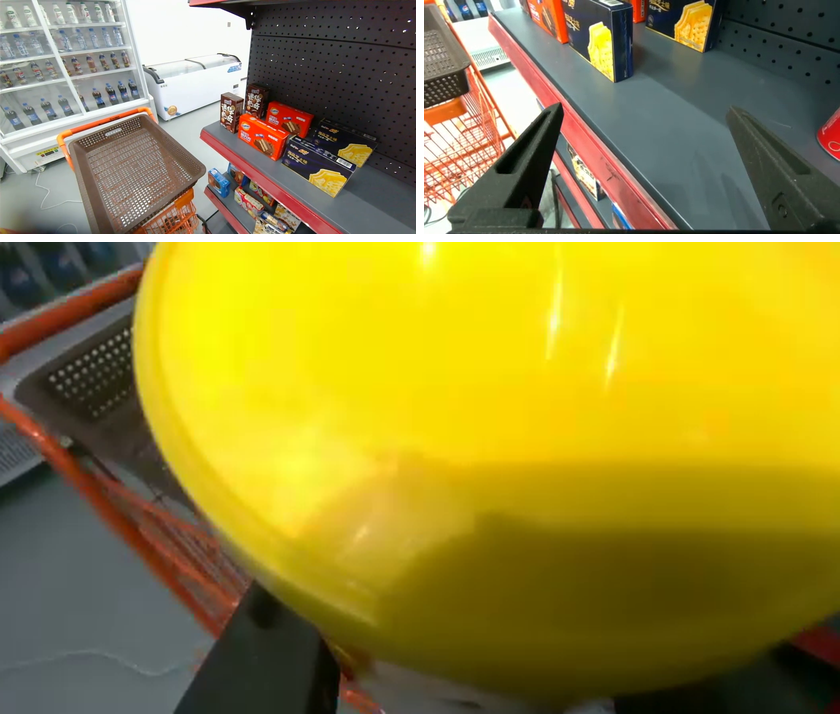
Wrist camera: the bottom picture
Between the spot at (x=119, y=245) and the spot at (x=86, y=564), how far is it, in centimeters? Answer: 85.6 centimeters
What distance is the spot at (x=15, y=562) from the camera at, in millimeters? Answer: 1343 millimeters
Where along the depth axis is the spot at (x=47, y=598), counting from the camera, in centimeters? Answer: 127.6 centimeters
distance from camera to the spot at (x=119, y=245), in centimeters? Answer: 141.3 centimeters
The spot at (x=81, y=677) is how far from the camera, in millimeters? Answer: 1145 millimeters
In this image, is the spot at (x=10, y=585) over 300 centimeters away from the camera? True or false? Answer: false
